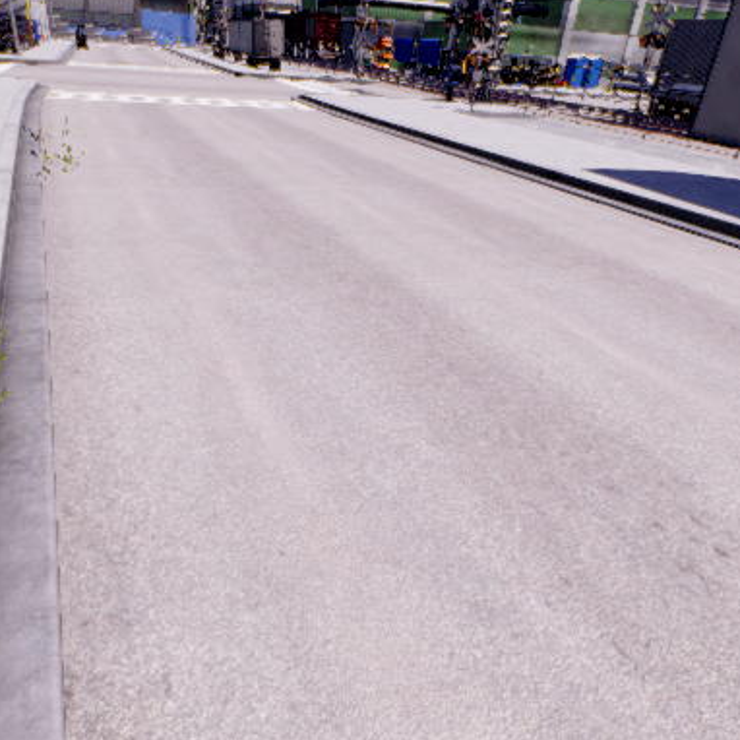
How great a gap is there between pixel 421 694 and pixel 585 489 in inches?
81.8

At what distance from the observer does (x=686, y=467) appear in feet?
15.2

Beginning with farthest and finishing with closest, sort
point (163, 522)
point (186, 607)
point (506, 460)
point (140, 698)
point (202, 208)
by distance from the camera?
point (202, 208) > point (506, 460) > point (163, 522) > point (186, 607) > point (140, 698)

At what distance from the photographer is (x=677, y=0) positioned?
68.6m

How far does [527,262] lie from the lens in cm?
904

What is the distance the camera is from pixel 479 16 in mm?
49482

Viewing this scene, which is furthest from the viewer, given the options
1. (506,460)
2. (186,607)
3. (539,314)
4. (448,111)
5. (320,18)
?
(320,18)

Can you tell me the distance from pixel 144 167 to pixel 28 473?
10652 mm

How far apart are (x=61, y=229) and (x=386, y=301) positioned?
482cm

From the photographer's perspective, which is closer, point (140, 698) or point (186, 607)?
point (140, 698)

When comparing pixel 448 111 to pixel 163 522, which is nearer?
pixel 163 522

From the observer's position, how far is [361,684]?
2.73m

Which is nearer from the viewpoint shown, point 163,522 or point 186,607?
point 186,607

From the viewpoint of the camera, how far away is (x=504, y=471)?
4.35 meters

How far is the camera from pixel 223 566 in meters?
3.27

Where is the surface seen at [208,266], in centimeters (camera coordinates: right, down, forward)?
(-203, -127, 767)

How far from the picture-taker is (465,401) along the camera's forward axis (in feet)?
17.1

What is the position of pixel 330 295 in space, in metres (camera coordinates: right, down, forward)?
(-0.48, -0.84, 7.15)

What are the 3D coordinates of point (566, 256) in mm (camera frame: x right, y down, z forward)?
(2875, -1652, 9485)

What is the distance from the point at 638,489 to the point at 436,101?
31.8m

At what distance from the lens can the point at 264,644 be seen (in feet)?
9.39

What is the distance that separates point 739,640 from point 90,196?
416 inches

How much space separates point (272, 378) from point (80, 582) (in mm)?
2482
